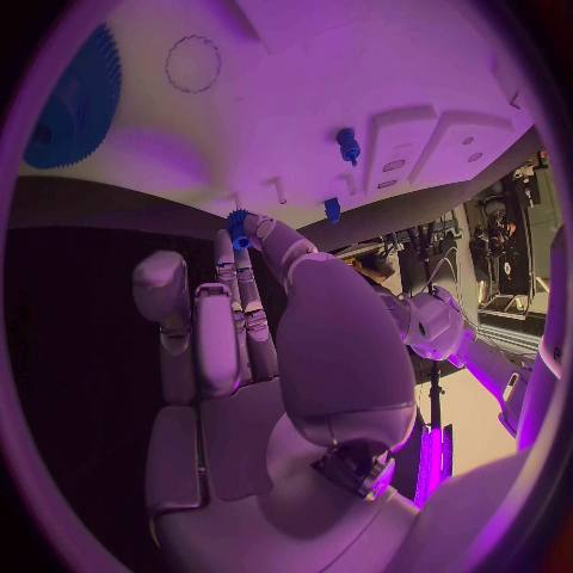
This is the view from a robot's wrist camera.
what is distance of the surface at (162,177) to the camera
Its depth is about 0.085 meters.
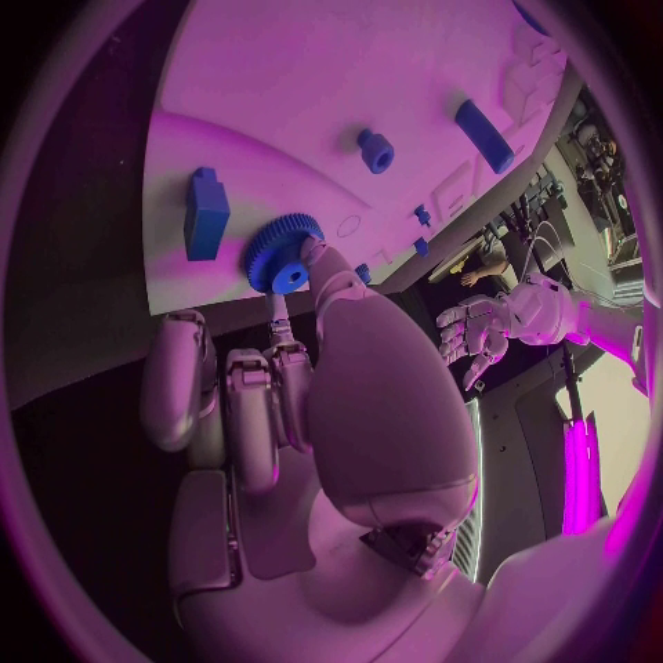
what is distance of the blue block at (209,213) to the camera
Its depth is about 0.049 meters.
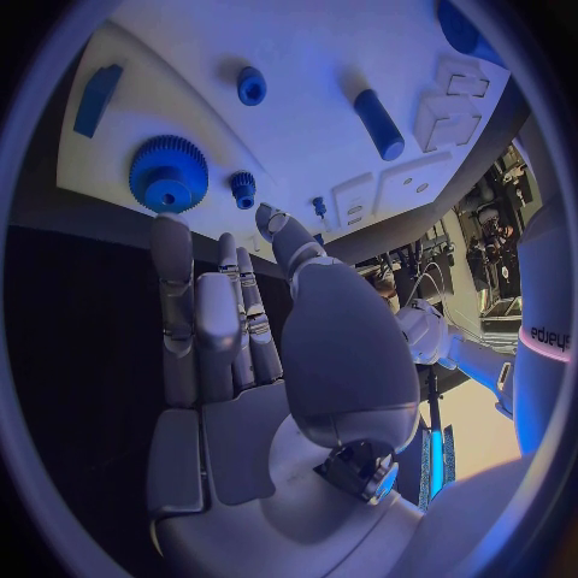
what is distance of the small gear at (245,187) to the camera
Its depth is about 0.124 meters.
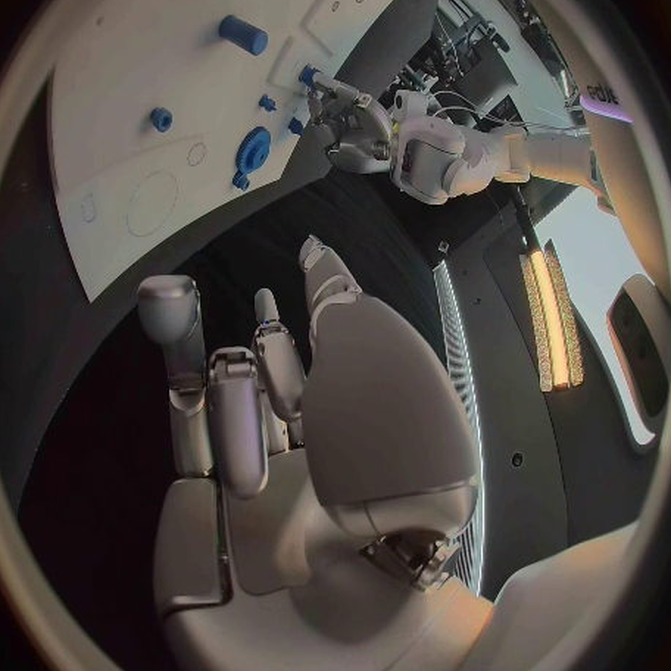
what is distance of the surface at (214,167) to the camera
Its depth is about 0.179 meters.
